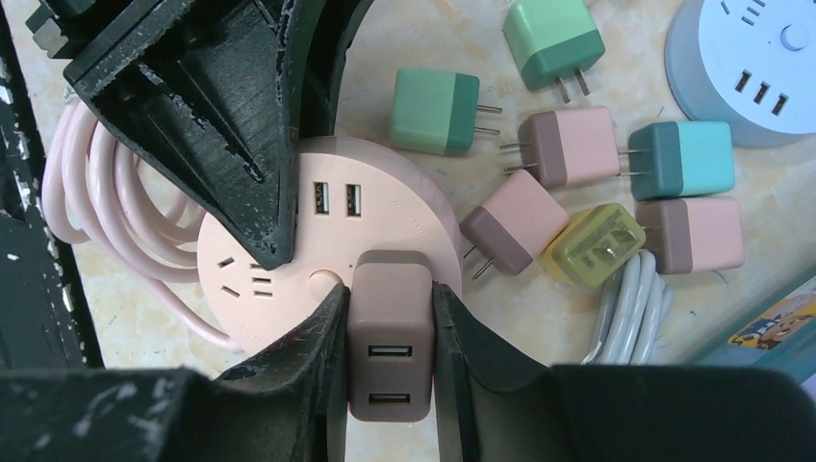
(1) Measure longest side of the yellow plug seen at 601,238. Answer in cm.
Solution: It comes to about 4.9 centimetres.
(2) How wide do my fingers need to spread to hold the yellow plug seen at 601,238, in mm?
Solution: Roughly 33 millimetres.
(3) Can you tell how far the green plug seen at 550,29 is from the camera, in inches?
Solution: Its depth is about 8.8 inches.
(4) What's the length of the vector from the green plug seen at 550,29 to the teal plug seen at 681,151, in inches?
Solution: Just about 3.8 inches.
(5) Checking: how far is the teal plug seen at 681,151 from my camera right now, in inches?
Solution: I'd estimate 8.8 inches.
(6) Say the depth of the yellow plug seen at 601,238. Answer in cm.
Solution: About 20.2 centimetres from the camera.
